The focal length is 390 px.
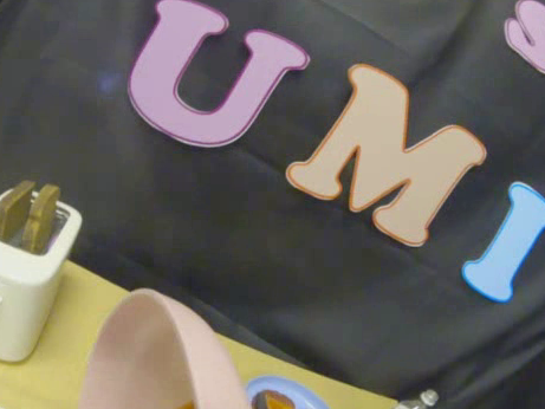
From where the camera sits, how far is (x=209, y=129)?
0.73m

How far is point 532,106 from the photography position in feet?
2.36

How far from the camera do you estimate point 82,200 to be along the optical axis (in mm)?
743

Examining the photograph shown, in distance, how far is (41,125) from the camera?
0.69 metres

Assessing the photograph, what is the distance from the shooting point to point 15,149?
0.70 m

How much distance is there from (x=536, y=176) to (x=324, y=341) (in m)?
0.67

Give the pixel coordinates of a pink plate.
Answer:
[153, 369]

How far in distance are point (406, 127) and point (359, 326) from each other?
19.83 inches

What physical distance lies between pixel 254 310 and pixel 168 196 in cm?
33.7

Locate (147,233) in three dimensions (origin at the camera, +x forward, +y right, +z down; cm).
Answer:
(77.3, -26.0, 6.5)

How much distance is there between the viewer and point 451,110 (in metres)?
0.72

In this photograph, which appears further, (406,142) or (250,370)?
(406,142)

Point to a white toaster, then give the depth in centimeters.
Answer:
[11,280], 33.2 centimeters

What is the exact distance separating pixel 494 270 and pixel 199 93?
77.8 cm

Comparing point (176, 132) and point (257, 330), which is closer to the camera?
point (176, 132)

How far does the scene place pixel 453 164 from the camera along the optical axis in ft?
2.46

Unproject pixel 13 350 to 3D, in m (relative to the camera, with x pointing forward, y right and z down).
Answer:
(0.363, -0.316, 0.196)

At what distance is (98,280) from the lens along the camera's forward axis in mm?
656

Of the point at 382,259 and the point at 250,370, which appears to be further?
the point at 382,259
